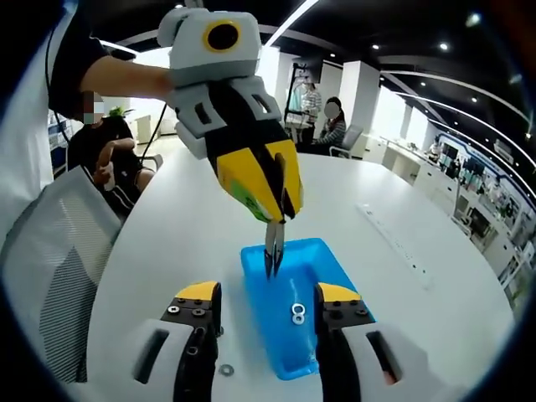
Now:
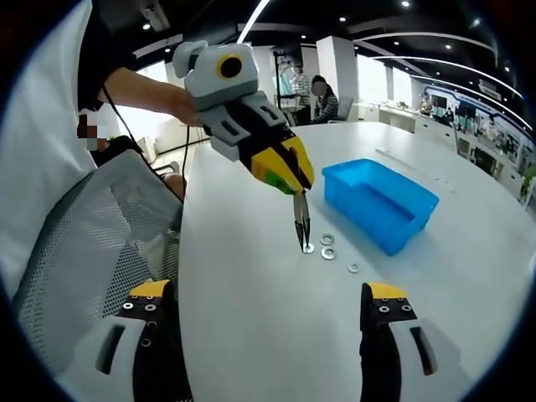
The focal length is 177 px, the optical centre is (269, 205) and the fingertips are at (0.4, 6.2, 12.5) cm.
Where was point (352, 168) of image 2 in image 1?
[298, 249]
